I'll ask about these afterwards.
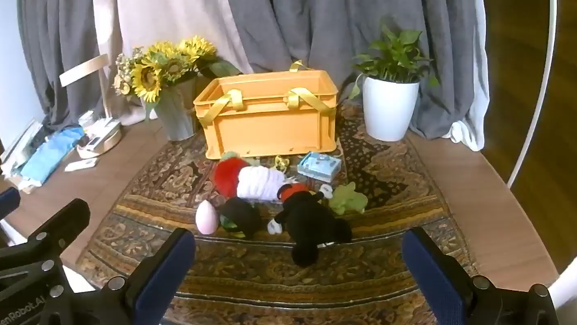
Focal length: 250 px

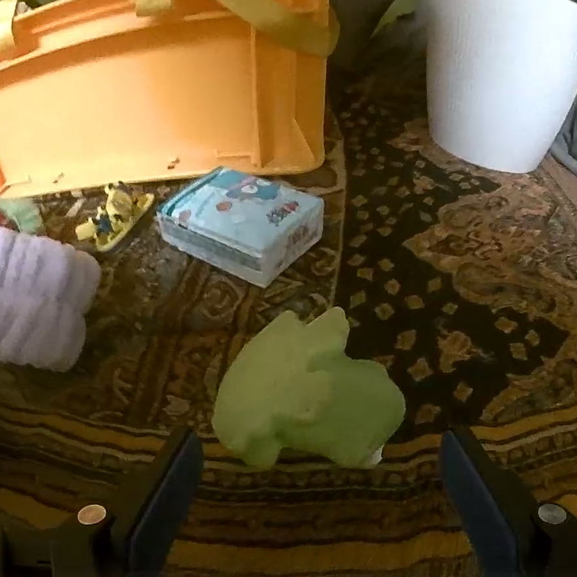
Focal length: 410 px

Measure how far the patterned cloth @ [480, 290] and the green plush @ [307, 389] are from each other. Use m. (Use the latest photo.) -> ~0.122 m.
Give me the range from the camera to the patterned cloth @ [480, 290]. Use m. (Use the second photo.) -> ~0.198 m.
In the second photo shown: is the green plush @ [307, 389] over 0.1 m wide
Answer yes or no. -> No.
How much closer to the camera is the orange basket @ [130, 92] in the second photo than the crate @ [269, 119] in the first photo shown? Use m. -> 0.308 m.
